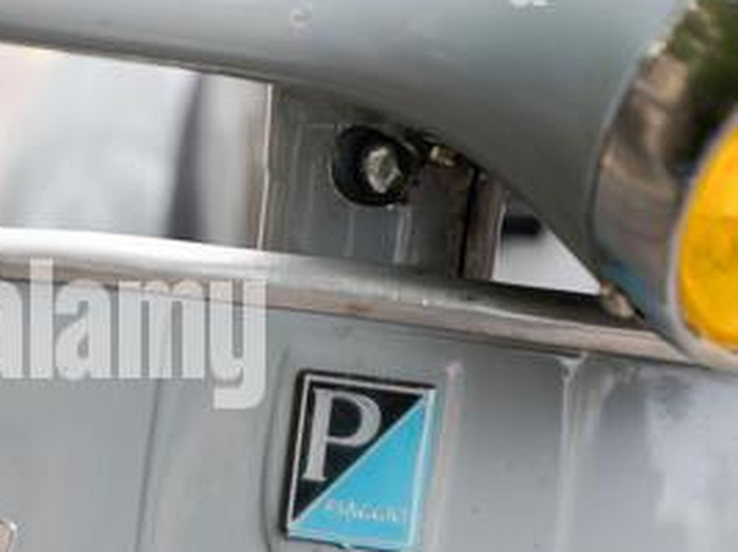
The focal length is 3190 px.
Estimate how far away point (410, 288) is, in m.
0.874
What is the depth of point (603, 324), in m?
0.875
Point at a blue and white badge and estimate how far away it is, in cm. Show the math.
Pixel: (360, 462)
Edges: (355, 547), (366, 379)
Apparent size = √((366 - 355)² + (547 - 379)²) = 168 px
Physical size ≈ 4.7 cm
Distance = focal length × physical size / apparent size = 3190 × 4.7 / 168 = 89.2 cm
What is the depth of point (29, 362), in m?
0.901
